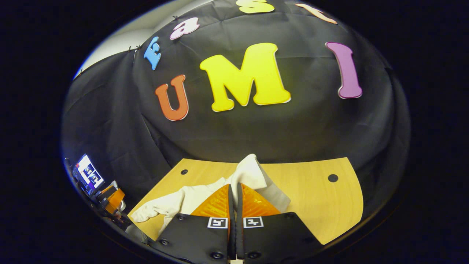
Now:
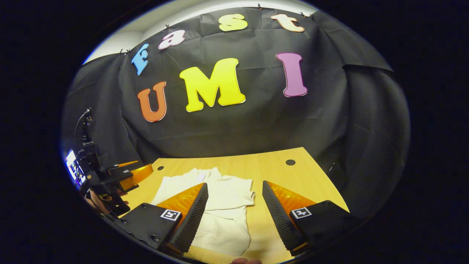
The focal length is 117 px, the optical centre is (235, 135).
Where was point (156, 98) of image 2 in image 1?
[175, 94]
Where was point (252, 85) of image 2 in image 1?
[298, 80]
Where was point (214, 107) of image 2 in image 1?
[249, 106]
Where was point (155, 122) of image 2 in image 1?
[177, 121]
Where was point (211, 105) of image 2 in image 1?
[244, 103]
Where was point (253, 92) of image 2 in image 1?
[301, 89]
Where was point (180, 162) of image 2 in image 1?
[207, 166]
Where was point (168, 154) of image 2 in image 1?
[195, 156]
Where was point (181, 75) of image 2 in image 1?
[202, 66]
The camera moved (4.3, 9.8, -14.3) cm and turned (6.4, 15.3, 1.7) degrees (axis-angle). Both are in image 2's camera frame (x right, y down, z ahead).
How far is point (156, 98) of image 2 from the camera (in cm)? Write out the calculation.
Match in image 1: (175, 94)
Lens distortion: too large to triangulate
Depth ≈ 66.9 cm
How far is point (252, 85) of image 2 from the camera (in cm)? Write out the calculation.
Match in image 1: (298, 80)
Lens distortion: too large to triangulate
Depth ≈ 59.2 cm
